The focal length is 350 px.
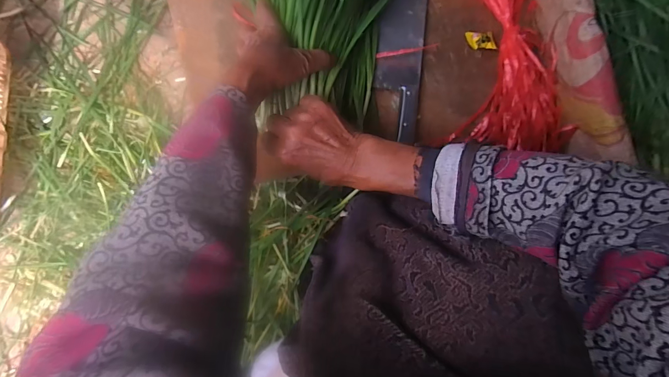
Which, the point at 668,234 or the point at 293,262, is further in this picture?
the point at 293,262

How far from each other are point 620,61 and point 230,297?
0.582 meters

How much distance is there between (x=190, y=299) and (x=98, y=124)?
63.7 centimetres

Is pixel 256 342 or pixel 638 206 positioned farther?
pixel 256 342

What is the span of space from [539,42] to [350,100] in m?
0.312

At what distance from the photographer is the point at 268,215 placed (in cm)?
66.3

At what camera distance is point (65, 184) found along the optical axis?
700mm

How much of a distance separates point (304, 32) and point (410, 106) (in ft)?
0.582

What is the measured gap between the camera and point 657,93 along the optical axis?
1.512 feet

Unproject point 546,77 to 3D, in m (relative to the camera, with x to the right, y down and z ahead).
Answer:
(0.310, -0.163, 0.511)

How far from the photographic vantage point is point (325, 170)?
361mm

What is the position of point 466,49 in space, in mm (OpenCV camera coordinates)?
(194, -205, 515)

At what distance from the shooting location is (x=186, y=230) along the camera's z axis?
0.259 meters

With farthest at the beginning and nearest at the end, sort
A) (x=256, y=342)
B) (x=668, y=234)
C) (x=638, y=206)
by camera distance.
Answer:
1. (x=256, y=342)
2. (x=638, y=206)
3. (x=668, y=234)

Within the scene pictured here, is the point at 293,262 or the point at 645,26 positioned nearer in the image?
the point at 645,26

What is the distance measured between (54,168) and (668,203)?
91.6 cm

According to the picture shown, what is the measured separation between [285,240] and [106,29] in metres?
0.597

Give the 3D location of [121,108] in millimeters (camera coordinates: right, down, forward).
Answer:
(-437, -164, 715)

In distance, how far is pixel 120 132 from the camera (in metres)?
0.703

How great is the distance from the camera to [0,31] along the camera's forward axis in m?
0.725

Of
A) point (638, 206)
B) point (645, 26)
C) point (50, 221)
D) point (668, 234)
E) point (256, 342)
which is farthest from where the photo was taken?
point (50, 221)

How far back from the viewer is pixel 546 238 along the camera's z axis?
0.861 ft

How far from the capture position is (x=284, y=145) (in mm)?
356
